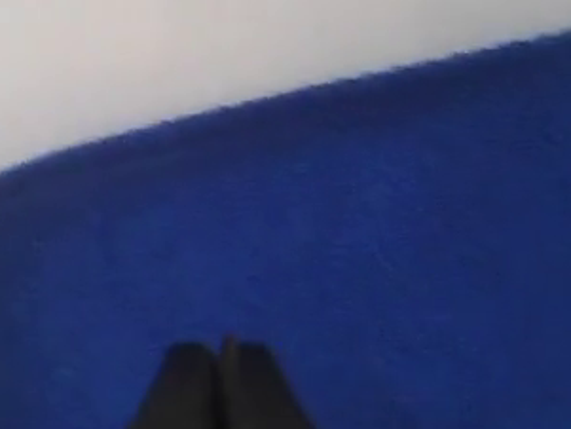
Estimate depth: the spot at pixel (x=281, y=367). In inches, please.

6.6 inches

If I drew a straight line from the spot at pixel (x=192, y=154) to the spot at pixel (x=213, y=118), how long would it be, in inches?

0.3 inches

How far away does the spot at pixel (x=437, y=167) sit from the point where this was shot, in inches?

6.6 inches

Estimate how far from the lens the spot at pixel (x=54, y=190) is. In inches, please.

6.3 inches

